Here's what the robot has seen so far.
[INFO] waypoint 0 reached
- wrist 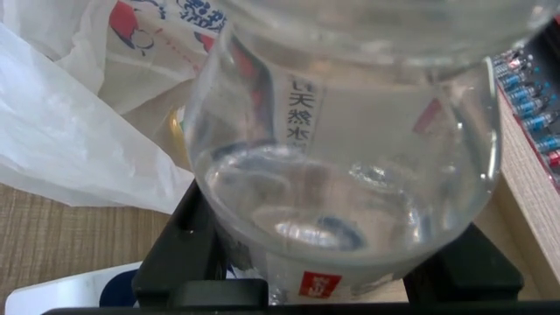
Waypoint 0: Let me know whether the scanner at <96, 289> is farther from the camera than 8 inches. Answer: no
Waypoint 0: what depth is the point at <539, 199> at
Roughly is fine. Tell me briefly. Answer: Depth: 9 inches.
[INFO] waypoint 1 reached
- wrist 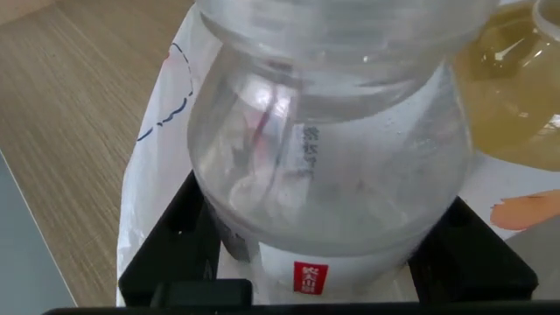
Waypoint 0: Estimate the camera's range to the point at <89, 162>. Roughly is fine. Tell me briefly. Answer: Looks like 5 inches.
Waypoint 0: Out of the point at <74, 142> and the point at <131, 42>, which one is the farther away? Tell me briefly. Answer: The point at <131, 42> is the more distant one.
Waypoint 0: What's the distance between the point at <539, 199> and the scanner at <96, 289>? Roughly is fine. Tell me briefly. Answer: ~12 inches
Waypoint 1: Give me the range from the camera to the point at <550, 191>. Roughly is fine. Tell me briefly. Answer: I'd say 4 inches.
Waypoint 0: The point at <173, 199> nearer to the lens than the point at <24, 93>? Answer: no
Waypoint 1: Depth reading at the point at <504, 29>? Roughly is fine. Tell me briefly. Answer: About 3 inches.
